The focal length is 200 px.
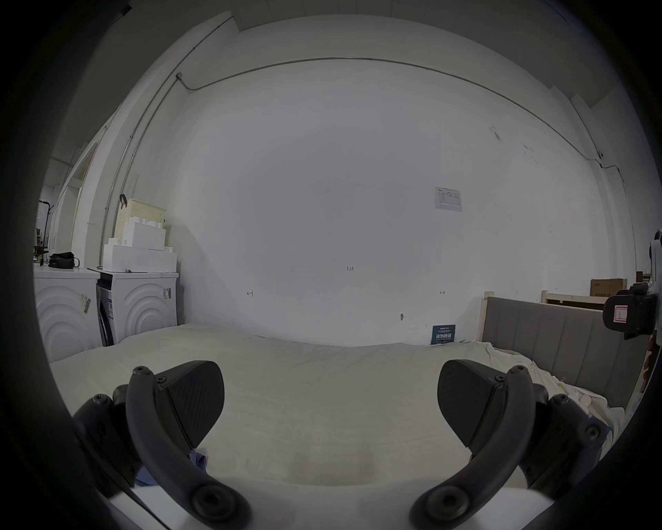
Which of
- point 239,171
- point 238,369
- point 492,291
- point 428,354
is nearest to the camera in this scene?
point 238,369

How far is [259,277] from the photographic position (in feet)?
3.964

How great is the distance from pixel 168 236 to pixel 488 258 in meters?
2.541

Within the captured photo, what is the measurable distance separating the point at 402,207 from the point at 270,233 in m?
0.870

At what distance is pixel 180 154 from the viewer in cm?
132.8

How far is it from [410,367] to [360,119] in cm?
163.8

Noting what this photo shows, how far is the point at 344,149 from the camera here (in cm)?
120.7

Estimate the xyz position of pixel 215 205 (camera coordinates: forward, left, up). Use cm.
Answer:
(126.3, 87.3, 45.6)

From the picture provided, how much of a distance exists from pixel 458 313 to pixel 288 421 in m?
1.179

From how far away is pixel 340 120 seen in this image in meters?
1.221

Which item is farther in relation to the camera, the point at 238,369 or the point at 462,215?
the point at 462,215

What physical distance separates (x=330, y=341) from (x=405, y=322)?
47.7 centimetres

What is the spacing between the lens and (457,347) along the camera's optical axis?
0.948 m

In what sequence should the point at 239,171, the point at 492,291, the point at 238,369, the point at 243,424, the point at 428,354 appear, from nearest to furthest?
the point at 243,424 < the point at 238,369 < the point at 428,354 < the point at 492,291 < the point at 239,171

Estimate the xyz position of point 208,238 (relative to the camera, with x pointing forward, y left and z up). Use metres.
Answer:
(1.254, 0.907, 0.200)

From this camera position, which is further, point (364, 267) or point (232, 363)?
point (364, 267)

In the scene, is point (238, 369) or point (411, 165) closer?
point (238, 369)

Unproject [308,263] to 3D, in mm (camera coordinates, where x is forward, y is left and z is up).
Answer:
(1188, 142, 16)

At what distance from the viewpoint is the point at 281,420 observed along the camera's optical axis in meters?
0.412

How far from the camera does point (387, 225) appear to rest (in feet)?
3.817

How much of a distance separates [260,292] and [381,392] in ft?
3.050

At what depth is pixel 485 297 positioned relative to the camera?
3.385ft

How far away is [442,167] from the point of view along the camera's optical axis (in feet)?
3.760
